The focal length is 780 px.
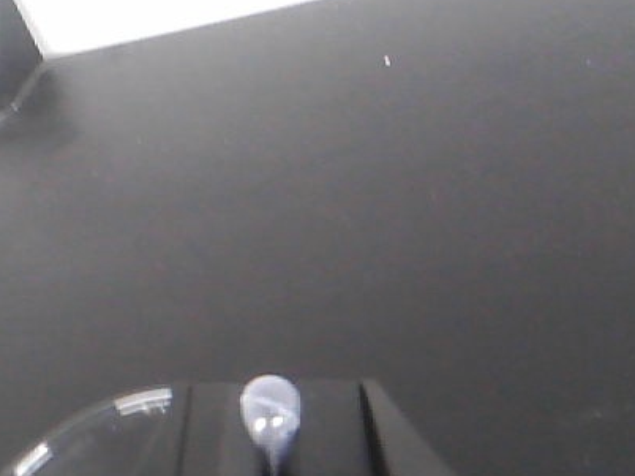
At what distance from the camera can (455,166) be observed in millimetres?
390

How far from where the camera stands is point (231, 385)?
0.353ft

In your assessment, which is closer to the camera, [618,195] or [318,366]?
[318,366]

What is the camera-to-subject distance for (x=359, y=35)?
531 millimetres

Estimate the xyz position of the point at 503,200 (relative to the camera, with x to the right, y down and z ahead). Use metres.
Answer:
(0.084, -0.017, 0.362)

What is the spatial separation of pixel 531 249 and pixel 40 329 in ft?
0.742

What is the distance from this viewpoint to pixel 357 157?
41.7cm

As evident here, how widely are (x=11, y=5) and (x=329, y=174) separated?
13.33 inches

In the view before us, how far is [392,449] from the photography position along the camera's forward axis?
0.094 meters

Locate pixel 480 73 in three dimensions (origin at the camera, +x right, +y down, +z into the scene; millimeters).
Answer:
(94, -95, 455)

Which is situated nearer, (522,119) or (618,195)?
(618,195)

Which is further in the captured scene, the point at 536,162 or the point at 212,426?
the point at 536,162

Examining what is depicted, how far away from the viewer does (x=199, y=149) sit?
46.4cm

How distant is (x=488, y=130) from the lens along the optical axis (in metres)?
0.408

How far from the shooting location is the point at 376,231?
0.364 meters

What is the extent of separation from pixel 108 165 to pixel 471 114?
0.218 m

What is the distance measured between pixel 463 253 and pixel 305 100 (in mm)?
181

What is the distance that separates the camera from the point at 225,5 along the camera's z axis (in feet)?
1.972

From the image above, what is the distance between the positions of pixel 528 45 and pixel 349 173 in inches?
5.79

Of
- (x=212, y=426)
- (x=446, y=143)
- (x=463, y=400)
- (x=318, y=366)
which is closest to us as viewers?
(x=212, y=426)

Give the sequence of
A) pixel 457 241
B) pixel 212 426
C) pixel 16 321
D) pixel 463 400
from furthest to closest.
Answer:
1. pixel 16 321
2. pixel 457 241
3. pixel 463 400
4. pixel 212 426

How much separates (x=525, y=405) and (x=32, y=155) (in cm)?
36.4

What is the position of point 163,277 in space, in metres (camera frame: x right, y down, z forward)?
(-0.074, 0.019, 0.373)
